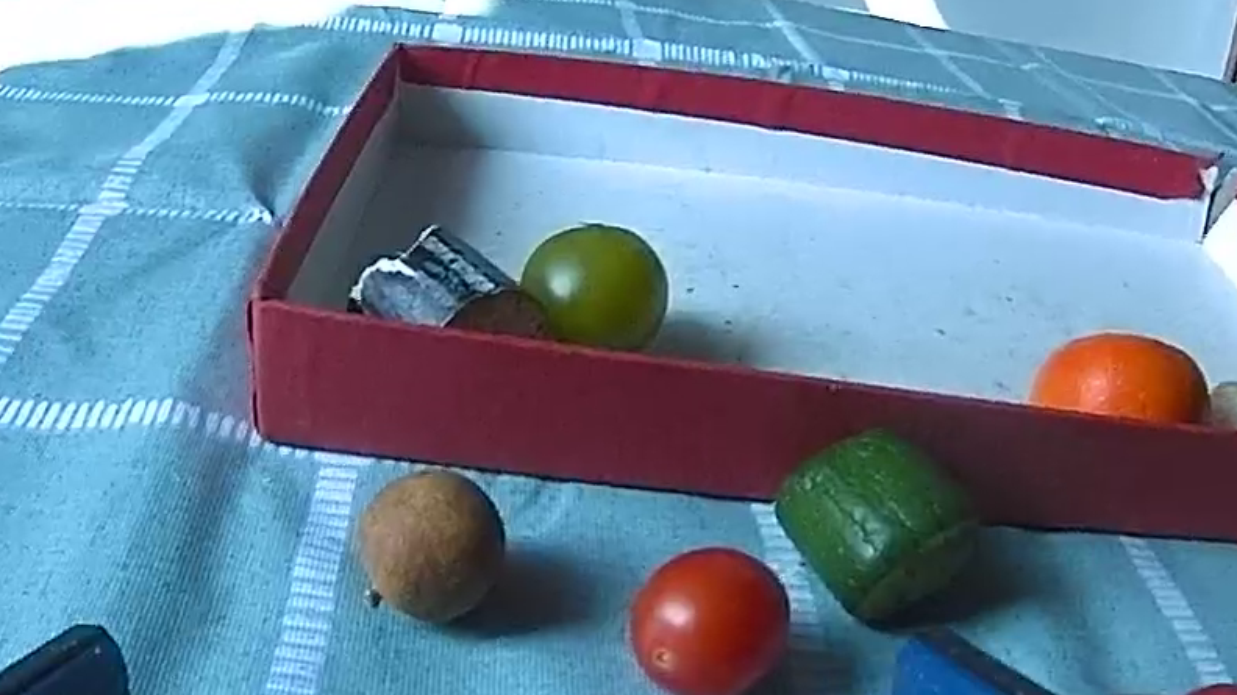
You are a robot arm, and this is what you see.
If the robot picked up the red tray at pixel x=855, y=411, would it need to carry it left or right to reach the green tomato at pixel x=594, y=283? left
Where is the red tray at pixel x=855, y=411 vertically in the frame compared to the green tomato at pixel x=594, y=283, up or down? down
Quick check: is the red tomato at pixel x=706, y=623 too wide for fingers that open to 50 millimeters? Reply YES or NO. NO
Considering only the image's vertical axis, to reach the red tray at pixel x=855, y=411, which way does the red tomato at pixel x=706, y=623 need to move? up
